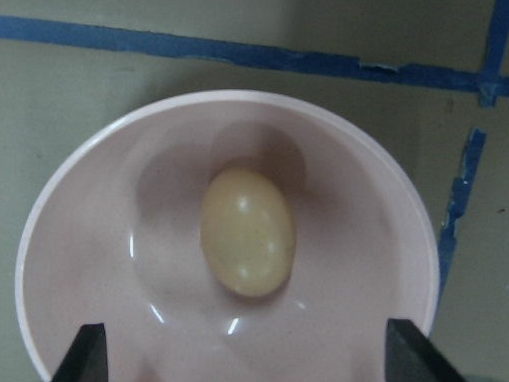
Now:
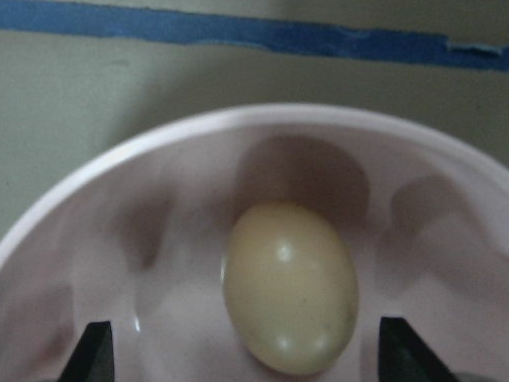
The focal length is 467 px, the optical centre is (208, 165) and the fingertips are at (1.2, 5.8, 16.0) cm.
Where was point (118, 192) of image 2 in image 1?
[128, 153]
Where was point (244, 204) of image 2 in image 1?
[217, 172]
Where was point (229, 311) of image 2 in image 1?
[204, 249]
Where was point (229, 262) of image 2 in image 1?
[204, 211]
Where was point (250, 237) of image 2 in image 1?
[220, 191]
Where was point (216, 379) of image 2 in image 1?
[189, 302]
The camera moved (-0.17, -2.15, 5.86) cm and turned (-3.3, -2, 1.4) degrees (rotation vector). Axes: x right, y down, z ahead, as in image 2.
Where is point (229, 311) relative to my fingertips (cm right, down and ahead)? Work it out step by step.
In image 1: (204, 249)
Lens distortion: small
Corrected for the turn = (204, 249) rotated by (3.3, 2, -1.4) degrees = (222, 221)
Shift in y = 221 - 311 = -90 px
Pixels from centre = 221 - 165 = 56 px
Depth = (focal length * move down - pixels from centre * move ahead) / shift = (467 * (-2.15) - 56 * 5.86) / (-90) = (-1004.05 - 328.16) / (-90) = -1332.21 / (-90) = 14.8 cm
Right of the camera = (x - centre x) * depth / focal length = (229 - 208) * 14.8 / 467 = 0.7 cm
Down from the camera = (y - centre y) * depth / focal length = (311 - 165) * 14.8 / 467 = 4.6 cm
Offset = (right, down, depth) - fingertips = (0.7, 4.6, 14.8) - (1.2, 5.8, 16.0) = (-0.5, -1.2, -1.2) cm
Between the fingers? maybe
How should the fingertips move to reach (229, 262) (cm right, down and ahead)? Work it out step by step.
In image 1: (204, 211)
Lens distortion: small
Corrected for the turn = (204, 211) rotated by (3.3, 2, -1.4) degrees = (221, 184)
Shift in y = 184 - 262 = -78 px
Pixels from centre = 184 - 165 = 19 px
Depth = (focal length * move down - pixels from centre * move ahead) / shift = (467 * (-2.15) - 19 * 5.86) / (-78) = (-1004.05 - 111.34) / (-78) = -1115.39 / (-78) = 14.3 cm
Right of the camera = (x - centre x) * depth / focal length = (229 - 208) * 14.3 / 467 = 0.6 cm
Down from the camera = (y - centre y) * depth / focal length = (262 - 165) * 14.3 / 467 = 3.0 cm
Offset = (right, down, depth) - fingertips = (0.6, 3.0, 14.3) - (1.2, 5.8, 16.0) = (-0.6, -2.8, -1.7) cm
Between the fingers? no
